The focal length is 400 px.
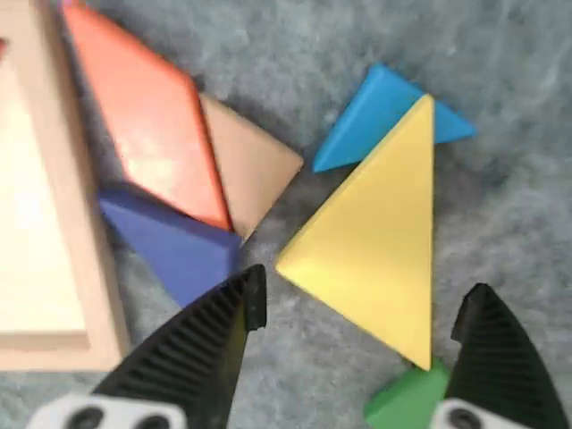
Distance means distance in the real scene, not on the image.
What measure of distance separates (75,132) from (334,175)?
0.079 metres

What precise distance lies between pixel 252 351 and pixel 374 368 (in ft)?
0.156

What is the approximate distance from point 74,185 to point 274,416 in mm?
117

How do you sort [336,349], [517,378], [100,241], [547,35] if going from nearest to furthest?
[517,378]
[547,35]
[100,241]
[336,349]

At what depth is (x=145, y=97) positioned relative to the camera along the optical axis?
113mm

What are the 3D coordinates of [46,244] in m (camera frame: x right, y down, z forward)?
(-0.084, 0.010, 0.138)

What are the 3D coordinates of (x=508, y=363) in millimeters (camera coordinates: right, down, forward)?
(46, 32, 87)

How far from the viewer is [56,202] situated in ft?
0.406

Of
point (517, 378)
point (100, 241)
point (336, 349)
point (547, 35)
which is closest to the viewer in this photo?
point (517, 378)

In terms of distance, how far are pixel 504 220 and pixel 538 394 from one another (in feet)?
0.218

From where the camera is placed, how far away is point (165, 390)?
0.259 feet

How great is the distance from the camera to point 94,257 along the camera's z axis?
0.131 meters

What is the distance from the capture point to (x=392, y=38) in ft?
0.371

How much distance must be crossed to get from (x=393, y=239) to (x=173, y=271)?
72 mm

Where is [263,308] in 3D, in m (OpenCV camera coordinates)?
(-0.009, 0.027, 0.117)

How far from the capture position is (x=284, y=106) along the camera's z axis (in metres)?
0.121

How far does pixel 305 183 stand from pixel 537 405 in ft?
0.273

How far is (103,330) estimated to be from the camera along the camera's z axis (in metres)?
0.142

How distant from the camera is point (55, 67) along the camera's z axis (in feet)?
0.360

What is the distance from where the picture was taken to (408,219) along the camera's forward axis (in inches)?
4.64

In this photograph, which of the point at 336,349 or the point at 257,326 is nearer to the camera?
the point at 257,326

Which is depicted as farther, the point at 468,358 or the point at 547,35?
the point at 547,35

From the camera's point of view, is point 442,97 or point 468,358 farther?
point 442,97
